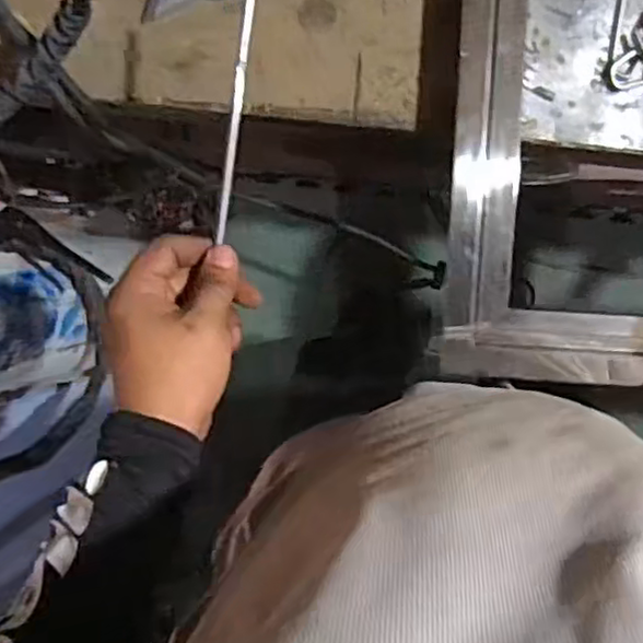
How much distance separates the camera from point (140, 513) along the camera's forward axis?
42.9 centimetres

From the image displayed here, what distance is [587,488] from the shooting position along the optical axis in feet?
0.979

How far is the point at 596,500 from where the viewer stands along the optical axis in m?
0.289

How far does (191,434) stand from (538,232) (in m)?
1.058

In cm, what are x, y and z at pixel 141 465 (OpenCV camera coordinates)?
(-9.6, 7.9, 43.5)

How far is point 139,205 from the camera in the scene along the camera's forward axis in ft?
4.747

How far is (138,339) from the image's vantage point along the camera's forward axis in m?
0.447

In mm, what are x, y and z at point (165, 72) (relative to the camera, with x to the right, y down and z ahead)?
(-128, -213, 635)

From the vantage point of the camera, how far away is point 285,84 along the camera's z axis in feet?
2.016

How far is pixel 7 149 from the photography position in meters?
1.327

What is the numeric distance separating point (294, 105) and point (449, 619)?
0.480 meters

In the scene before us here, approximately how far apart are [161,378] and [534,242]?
106.8 cm

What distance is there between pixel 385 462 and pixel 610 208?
1085mm

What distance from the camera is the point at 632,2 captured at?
553mm

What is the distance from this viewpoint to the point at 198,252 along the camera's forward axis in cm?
49.9

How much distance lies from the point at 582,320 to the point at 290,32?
34.3 centimetres

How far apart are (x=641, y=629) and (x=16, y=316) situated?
2.685ft

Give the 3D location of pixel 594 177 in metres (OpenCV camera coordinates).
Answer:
(0.502, -0.265, 1.251)
